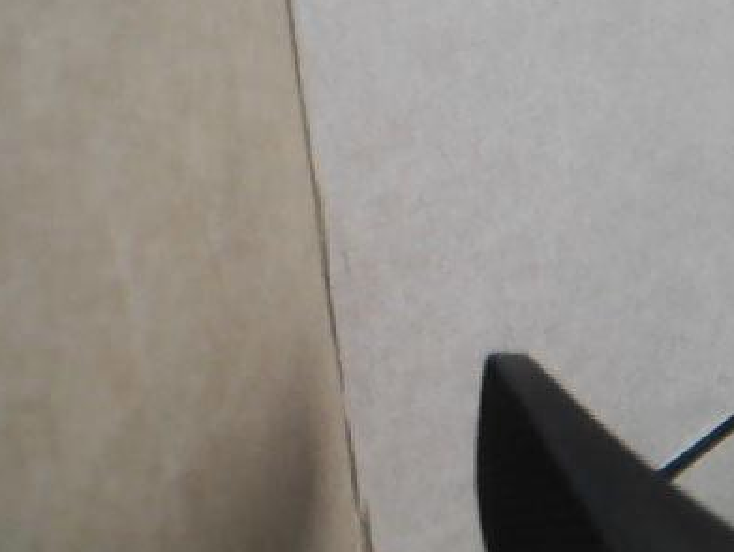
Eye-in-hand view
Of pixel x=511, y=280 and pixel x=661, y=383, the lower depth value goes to pixel x=511, y=280.
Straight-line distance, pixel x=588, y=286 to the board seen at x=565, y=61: 46 millimetres.
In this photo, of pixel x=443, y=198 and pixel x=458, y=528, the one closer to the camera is pixel x=443, y=198.
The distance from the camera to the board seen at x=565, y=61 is 168 millimetres.
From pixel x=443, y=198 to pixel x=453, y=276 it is 15 millimetres.
